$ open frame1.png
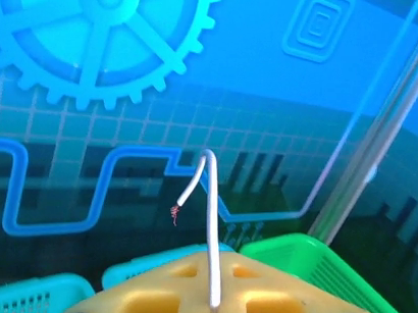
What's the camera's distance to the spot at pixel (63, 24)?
Roughly 432 mm

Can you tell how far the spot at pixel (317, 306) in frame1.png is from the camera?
Roughly 68 mm

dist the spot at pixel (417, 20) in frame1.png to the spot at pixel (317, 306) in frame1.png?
Roughly 781 mm

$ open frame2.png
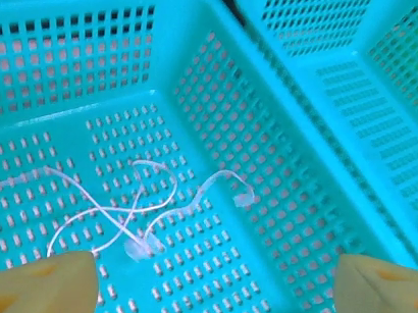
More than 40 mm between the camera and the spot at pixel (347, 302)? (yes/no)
Yes

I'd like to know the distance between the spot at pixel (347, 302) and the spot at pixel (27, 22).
Roughly 274 mm

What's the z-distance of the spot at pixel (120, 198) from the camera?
Roughly 318 mm

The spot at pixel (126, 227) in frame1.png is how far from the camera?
Roughly 651 mm

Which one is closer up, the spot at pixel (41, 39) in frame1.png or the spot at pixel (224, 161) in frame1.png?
The spot at pixel (41, 39) in frame1.png

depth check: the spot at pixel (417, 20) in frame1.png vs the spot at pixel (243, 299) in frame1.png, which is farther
The spot at pixel (417, 20) in frame1.png

